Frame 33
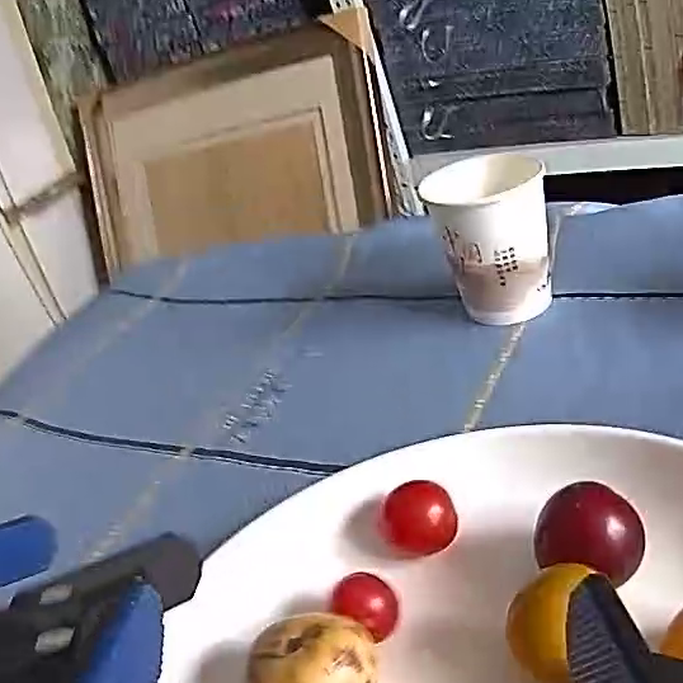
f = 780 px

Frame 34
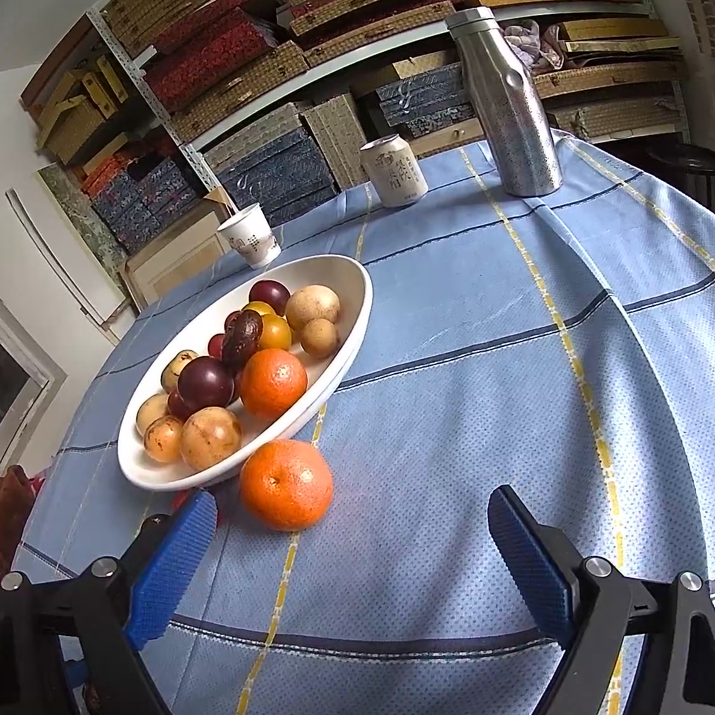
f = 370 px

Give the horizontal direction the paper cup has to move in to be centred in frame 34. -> right
